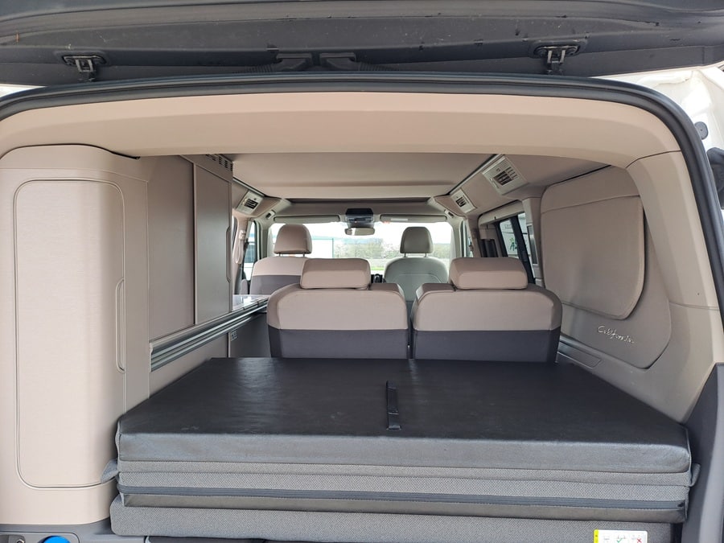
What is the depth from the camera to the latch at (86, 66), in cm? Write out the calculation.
Opposite edges: (63, 60), (104, 60)
True size across the line of sight ≈ 6.7 cm
Size in the image = 104 - 63 = 41 px
Focal length ≈ 520 px
Distance from the camera = focal length · true size / size in the image = 520 · 6.7 / 41 = 85.0 cm
